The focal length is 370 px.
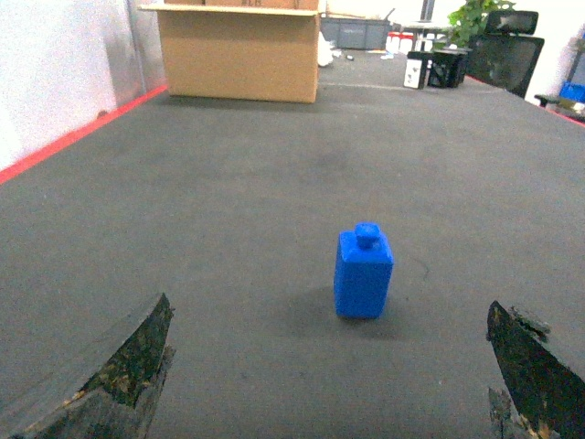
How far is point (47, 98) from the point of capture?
0.75 m

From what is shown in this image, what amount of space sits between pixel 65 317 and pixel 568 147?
103.3 cm

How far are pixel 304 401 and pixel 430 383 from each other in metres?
0.10

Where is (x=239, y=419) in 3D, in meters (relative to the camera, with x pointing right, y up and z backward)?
(-0.044, -0.139, -0.268)

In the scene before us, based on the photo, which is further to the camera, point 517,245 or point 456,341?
point 517,245

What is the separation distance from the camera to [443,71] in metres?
1.48

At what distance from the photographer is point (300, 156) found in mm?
731

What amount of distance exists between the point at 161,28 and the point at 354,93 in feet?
2.14

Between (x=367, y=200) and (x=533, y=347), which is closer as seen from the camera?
(x=533, y=347)

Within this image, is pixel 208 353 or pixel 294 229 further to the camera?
pixel 294 229

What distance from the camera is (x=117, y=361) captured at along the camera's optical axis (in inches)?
2.91

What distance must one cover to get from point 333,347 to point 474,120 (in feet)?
3.12

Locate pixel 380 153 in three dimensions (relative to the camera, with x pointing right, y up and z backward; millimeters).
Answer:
(166, 158, -767)

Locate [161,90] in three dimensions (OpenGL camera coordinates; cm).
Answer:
(-46.9, 46.8, -123.5)

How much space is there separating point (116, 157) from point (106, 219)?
0.818 ft

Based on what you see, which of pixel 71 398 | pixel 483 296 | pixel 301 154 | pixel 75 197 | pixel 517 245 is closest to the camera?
pixel 71 398

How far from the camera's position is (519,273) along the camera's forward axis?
0.42 meters

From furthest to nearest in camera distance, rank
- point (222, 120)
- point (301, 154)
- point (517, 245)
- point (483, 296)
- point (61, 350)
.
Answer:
point (222, 120) > point (301, 154) > point (517, 245) > point (483, 296) > point (61, 350)

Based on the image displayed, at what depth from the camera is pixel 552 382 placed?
0.08 meters

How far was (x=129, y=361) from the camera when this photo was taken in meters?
0.08

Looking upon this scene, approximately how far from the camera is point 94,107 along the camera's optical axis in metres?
0.91

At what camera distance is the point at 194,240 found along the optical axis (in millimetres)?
457

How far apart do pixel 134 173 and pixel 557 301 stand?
63.3 cm
